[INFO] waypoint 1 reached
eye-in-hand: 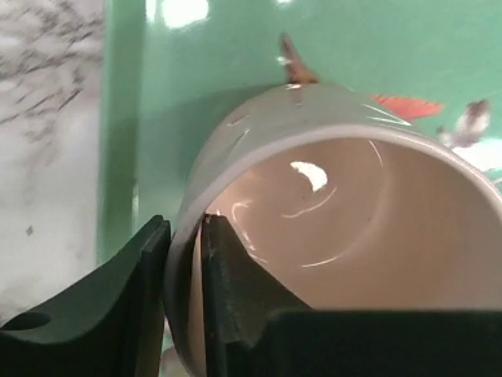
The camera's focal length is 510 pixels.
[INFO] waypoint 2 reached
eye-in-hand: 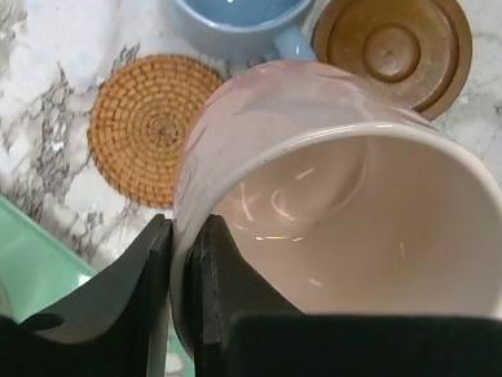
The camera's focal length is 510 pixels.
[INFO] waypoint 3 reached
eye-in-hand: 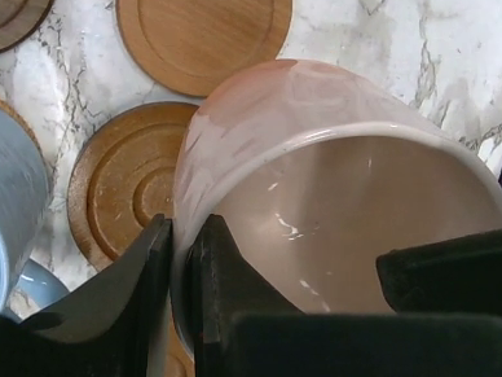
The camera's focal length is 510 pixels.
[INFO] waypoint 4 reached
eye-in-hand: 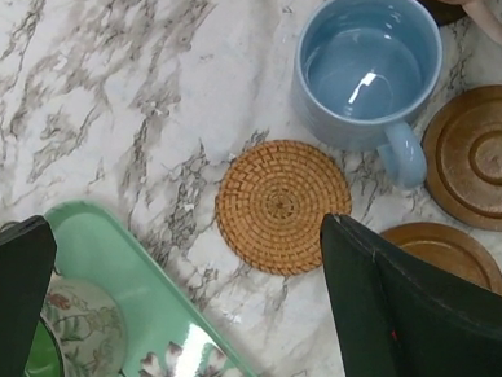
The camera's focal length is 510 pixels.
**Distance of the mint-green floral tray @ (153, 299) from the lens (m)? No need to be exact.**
Somewhere near 0.42 m.

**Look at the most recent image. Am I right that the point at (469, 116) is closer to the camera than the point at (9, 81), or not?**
yes

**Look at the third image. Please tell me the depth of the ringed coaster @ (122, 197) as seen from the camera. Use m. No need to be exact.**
Roughly 0.27 m from the viewpoint.

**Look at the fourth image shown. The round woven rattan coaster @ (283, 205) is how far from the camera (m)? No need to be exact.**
About 0.41 m.

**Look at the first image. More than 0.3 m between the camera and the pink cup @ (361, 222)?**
no

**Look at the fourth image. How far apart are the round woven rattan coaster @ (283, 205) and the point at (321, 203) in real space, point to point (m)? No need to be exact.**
That's roughly 0.03 m.

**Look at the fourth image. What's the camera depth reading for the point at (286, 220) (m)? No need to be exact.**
Depth: 0.41 m.

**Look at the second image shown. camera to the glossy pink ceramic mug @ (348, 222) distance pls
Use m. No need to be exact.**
It's about 0.20 m away.

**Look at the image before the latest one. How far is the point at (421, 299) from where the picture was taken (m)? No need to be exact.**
0.12 m from the camera.

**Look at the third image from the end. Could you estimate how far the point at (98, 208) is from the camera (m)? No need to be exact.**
Close to 0.36 m.

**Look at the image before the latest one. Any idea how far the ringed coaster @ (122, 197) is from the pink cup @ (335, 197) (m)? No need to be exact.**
I get 0.13 m.

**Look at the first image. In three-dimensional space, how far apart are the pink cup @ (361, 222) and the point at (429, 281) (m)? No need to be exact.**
Estimated: 0.04 m.

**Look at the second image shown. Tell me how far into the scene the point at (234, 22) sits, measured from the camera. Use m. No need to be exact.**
The camera is 0.33 m from the point at (234, 22).

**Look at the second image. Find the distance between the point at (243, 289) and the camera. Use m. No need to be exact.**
The camera is 0.09 m from the point at (243, 289).

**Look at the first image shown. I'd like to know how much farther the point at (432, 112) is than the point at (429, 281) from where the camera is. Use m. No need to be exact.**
Roughly 0.04 m.

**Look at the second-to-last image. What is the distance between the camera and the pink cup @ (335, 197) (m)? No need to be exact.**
Depth: 0.18 m.

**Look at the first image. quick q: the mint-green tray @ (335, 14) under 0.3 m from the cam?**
yes

